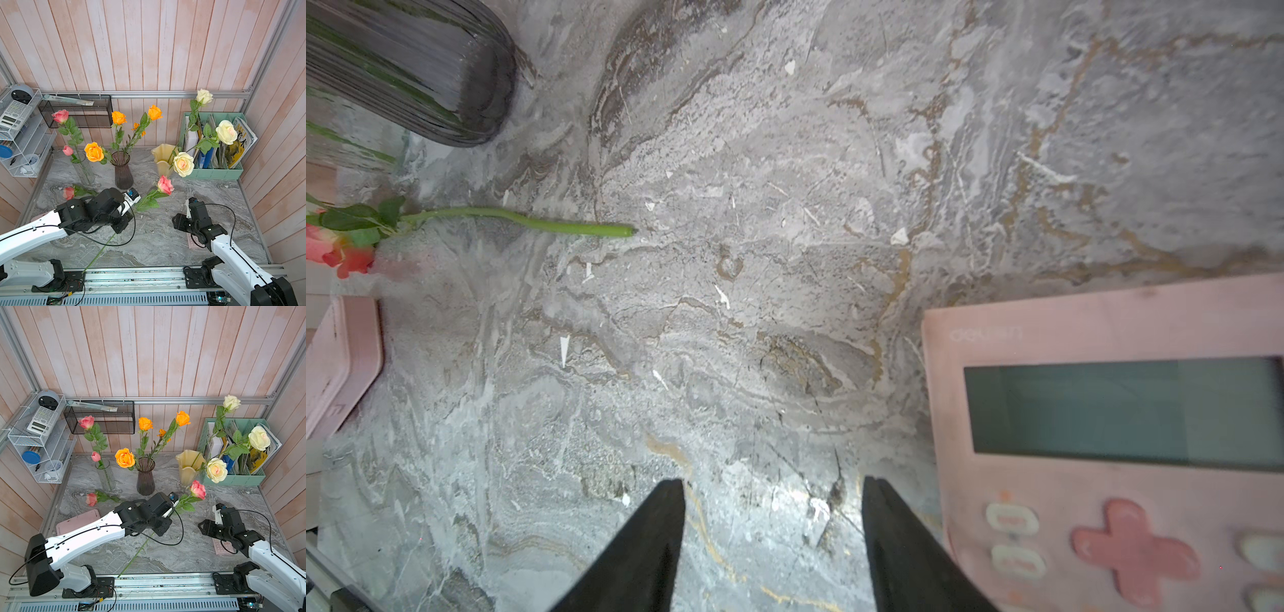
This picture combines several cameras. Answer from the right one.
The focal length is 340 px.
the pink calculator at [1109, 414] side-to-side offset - Right by 8.5 cm.
